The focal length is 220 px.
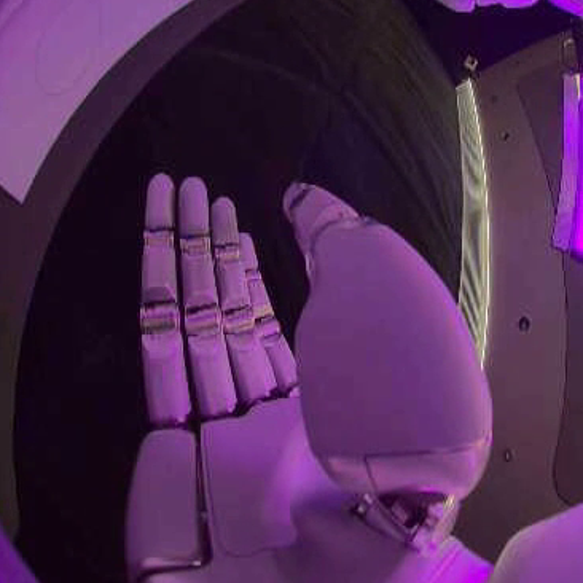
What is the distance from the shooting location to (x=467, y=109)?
1594 mm

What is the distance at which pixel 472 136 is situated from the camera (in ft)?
4.985

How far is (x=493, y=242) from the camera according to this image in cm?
122.7

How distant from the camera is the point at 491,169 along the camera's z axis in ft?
4.242

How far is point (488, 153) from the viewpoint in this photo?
1.330 m
